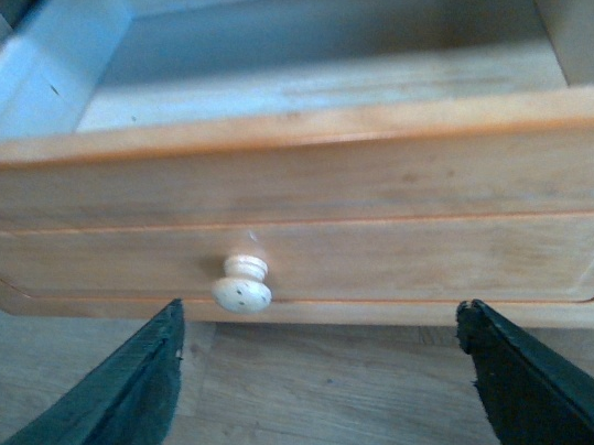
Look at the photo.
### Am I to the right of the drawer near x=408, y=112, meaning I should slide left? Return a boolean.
false

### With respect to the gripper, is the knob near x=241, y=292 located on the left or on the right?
left

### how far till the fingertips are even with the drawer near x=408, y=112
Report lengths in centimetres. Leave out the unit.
4.3

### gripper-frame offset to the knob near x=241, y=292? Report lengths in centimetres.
left 2.4 / down 4.2 / forward 5.5

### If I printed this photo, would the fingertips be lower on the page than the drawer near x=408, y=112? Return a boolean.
true

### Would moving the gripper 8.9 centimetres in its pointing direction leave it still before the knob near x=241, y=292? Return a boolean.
false

